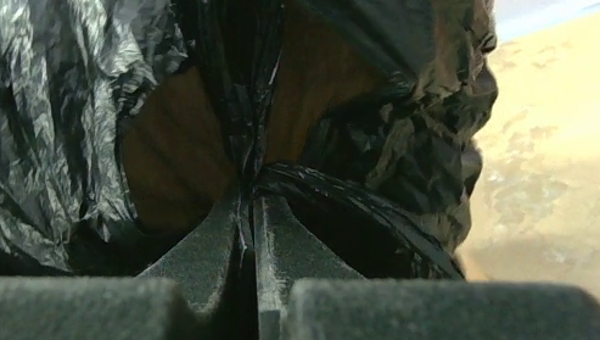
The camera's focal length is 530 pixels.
How far is point x=245, y=92 from where the picture was taken (centimetres)?
Roughly 11.3 cm
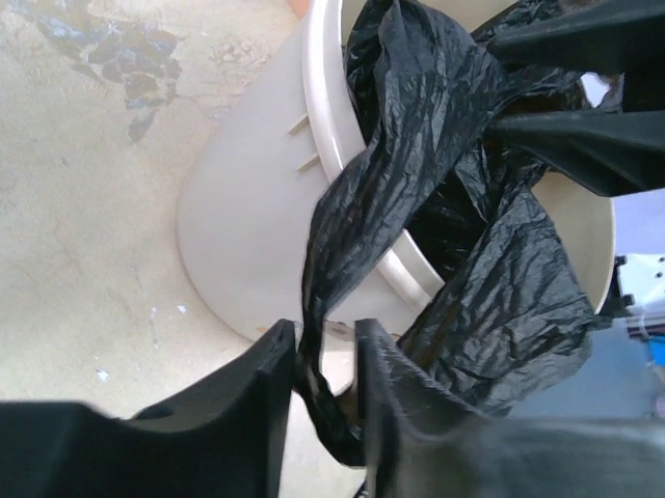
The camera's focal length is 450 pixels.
How far is point x=177, y=332 from where the picture was taken (centimetres)?
Roughly 34.9 cm
